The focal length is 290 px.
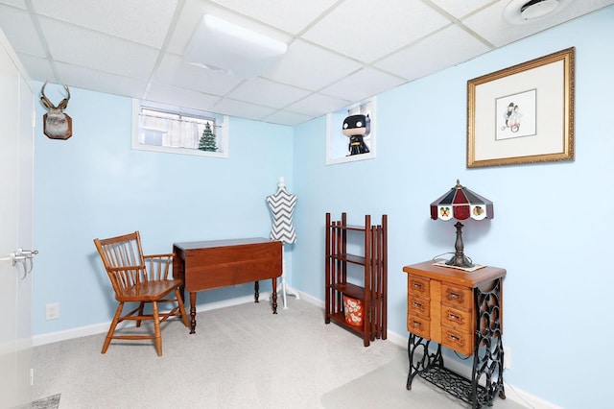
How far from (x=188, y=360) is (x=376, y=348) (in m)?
1.44

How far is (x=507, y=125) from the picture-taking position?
180 centimetres

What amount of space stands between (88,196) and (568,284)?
138 inches

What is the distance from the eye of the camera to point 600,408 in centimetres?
146

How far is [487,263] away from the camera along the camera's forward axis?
190 cm

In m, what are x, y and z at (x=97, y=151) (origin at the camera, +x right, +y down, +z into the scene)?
(-1.86, -0.47, 2.61)

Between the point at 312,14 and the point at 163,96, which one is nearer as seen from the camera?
the point at 312,14

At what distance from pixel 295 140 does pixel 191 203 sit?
4.91 ft

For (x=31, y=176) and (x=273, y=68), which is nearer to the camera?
(x=31, y=176)

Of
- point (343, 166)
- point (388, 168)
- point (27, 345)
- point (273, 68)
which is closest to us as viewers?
point (27, 345)

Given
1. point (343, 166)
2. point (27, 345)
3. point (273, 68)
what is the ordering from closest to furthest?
point (27, 345)
point (273, 68)
point (343, 166)

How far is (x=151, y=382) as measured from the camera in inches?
74.0

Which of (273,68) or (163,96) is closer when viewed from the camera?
(273,68)

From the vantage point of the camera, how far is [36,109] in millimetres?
2350

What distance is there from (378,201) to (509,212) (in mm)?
1045

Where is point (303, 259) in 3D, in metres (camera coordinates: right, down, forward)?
(-0.04, 0.67, 3.58)

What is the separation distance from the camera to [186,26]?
64.5 inches

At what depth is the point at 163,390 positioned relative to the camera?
71.1 inches

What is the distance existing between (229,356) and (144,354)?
2.13 feet

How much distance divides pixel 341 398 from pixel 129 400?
4.06ft

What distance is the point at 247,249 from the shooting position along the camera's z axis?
2.90m

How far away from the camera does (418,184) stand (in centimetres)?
232

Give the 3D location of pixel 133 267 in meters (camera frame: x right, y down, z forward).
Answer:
(-1.34, 0.49, 2.27)
